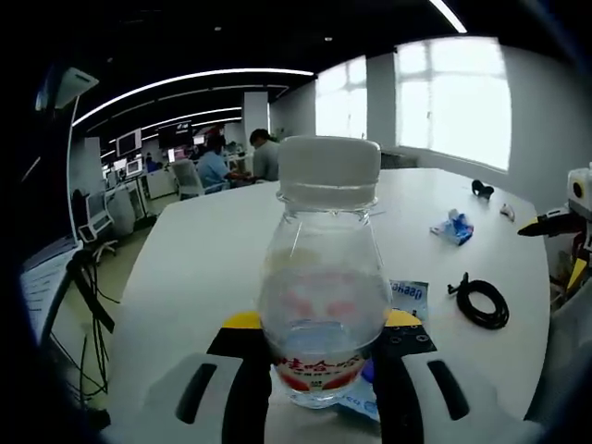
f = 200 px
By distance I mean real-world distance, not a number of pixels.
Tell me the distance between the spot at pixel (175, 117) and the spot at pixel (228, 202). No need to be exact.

Going straight from the spot at pixel (175, 117) to the spot at pixel (228, 202) covers 225 in.

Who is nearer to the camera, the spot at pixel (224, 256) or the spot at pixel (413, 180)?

In this photo, of the spot at pixel (224, 256) and the spot at pixel (413, 180), the one closer to the camera is the spot at pixel (224, 256).

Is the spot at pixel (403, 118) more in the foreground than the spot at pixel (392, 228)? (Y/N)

N.

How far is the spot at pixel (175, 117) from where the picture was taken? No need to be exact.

The spot at pixel (175, 117) has a depth from the camera of 151 in.

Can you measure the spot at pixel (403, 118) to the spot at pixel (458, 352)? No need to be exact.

Between the spot at pixel (403, 118) and the spot at pixel (458, 352), the distance is 121 in.

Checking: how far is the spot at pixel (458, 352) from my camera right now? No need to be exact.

The camera sees the spot at pixel (458, 352) at a depth of 6 in.

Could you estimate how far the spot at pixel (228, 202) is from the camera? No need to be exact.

The camera sees the spot at pixel (228, 202) at a depth of 28 in.

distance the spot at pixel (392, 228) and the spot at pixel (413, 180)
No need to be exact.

The spot at pixel (392, 228) and the spot at pixel (413, 180) are 28 in apart.

